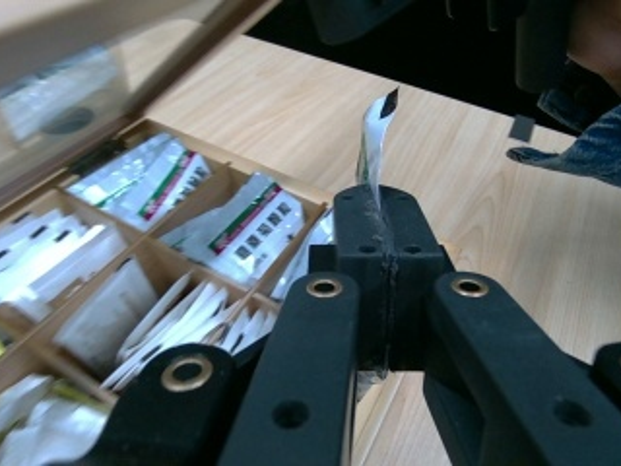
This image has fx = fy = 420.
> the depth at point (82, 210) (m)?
0.250 m from the camera.
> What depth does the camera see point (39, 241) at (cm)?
It's roughly 24.3 cm from the lens.
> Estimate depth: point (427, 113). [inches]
Somewhere near 17.4 in.
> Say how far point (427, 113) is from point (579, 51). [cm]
23.8 cm or so.
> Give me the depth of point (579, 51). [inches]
Point (579, 51) sits about 8.1 in away.
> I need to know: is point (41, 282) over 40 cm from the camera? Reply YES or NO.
NO
